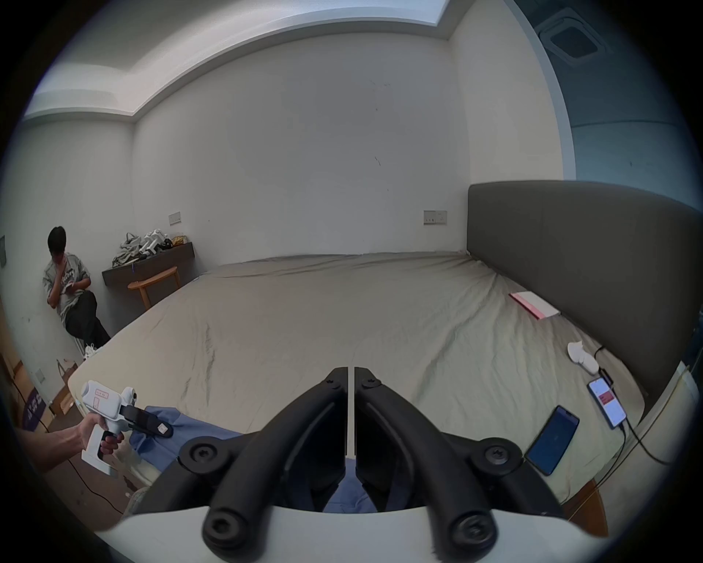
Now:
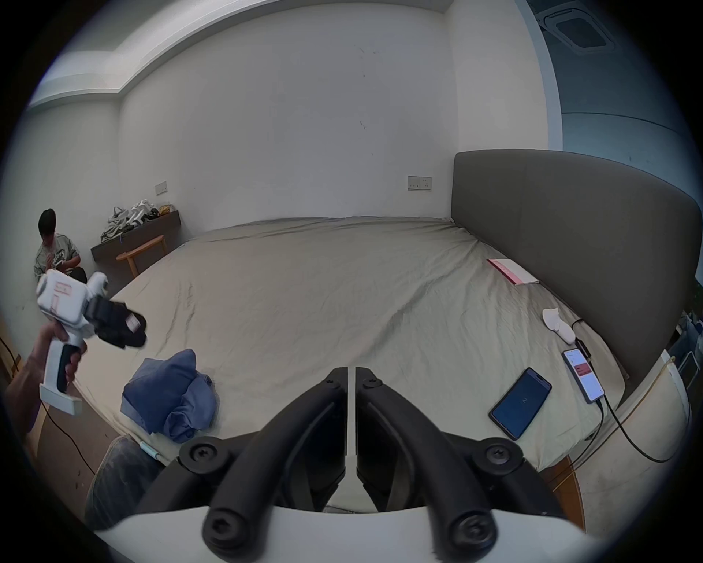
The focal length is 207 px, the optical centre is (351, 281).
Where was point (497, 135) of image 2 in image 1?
[510, 165]
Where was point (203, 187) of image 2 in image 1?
[218, 220]
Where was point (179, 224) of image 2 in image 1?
[193, 256]
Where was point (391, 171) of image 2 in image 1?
[407, 206]
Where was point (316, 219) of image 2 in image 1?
[332, 256]
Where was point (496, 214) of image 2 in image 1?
[514, 247]
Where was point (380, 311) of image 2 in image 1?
[413, 362]
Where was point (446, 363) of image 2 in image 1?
[482, 411]
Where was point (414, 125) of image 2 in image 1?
[427, 159]
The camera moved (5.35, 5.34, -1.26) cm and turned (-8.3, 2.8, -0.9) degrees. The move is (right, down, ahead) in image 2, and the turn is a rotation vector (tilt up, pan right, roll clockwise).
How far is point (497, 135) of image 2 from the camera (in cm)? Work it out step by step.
In image 1: (510, 165)
Lens distortion: too large to triangulate
Depth ≈ 72.9 cm
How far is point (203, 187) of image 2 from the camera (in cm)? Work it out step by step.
In image 1: (218, 220)
Lens distortion: too large to triangulate
Depth ≈ 126.7 cm
